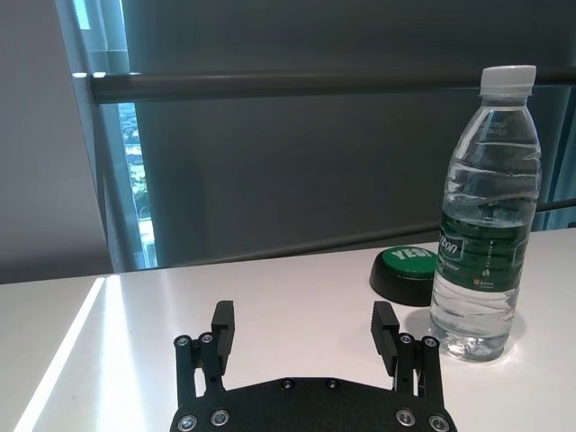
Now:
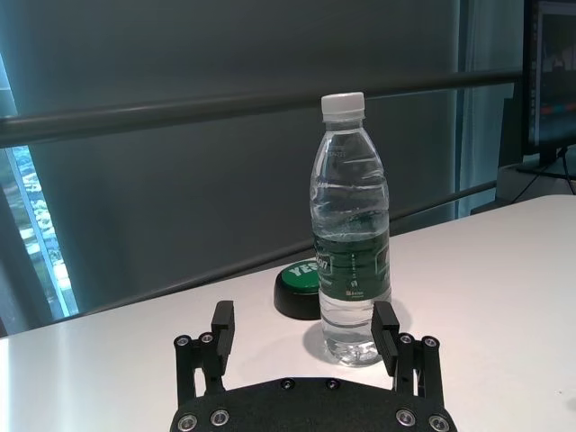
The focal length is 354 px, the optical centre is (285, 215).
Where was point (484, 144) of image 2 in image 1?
out of view
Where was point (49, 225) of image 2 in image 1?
[142, 181]
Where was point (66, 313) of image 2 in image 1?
[147, 264]
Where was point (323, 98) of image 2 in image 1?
[486, 70]
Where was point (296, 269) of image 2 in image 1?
[399, 252]
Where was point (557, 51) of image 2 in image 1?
out of view
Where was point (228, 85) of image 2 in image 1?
[324, 62]
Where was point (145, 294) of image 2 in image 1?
[223, 258]
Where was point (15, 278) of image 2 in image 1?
[118, 224]
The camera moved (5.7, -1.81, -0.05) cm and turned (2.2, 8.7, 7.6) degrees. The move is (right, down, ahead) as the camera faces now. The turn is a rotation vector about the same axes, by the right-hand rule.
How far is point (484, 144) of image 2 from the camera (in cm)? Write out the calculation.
Same point in image 1: out of view, so can't triangulate
Depth ≈ 134.4 cm
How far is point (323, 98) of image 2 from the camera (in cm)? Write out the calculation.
Same point in image 1: (486, 70)
Lens distortion: small
With the camera's turn undone = (486, 70) rotated by (-2.2, -8.7, -7.6) degrees = (400, 75)
Parallax in x = 400 − 323 = 77 px
Pixels from centre = 400 − 285 = 115 px
Depth = (focal length × move right − pixels from centre × move ahead) ÷ parallax = (354 × 5.7 − 115 × (-0.05)) ÷ 77 = (2017.8 − (-5.75)) ÷ 77 = 2023.55 ÷ 77 = 26.3 cm
